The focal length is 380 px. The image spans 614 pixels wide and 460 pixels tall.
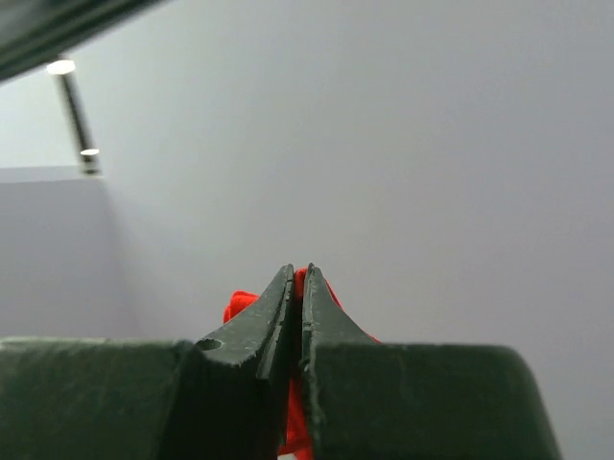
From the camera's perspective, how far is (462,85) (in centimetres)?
44.4

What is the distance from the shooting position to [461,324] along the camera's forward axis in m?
0.514

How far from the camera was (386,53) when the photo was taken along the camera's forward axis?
48.0cm

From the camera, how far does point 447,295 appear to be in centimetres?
51.5

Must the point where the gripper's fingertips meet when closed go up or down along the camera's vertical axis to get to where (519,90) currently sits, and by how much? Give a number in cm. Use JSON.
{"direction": "up", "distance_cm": 17.2}

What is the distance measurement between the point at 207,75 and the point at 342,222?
34.0 centimetres

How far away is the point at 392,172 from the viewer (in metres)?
0.513

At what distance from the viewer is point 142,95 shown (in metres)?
0.721

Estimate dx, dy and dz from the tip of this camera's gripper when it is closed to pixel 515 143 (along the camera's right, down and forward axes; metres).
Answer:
(0.236, -0.116, 0.281)

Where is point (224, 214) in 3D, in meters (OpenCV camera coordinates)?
(-0.163, -0.026, 0.686)

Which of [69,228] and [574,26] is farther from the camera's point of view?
[69,228]

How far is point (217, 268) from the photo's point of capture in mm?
728

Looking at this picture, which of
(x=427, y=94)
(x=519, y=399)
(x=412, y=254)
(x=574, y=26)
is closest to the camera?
(x=519, y=399)

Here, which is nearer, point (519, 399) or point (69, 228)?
point (519, 399)

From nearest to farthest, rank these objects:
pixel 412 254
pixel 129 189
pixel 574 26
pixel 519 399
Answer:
pixel 519 399 < pixel 574 26 < pixel 412 254 < pixel 129 189

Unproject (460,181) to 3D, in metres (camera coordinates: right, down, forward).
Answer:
(0.183, -0.058, 0.470)

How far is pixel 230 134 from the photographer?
639mm

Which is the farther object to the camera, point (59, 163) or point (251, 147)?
point (59, 163)

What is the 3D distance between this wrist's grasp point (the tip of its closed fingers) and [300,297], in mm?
30

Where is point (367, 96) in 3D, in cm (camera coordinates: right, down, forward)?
(7.1, -17.8, 50.6)

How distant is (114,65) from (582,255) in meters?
0.847

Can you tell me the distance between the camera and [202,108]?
65.5cm

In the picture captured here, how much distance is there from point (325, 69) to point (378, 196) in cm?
19.3

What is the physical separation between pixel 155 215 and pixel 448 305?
597 millimetres

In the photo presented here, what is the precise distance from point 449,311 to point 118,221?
2.399 ft

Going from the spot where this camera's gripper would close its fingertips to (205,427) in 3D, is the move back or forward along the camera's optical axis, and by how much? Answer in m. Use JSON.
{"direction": "back", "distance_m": 0.108}

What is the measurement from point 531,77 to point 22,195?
3.111 feet
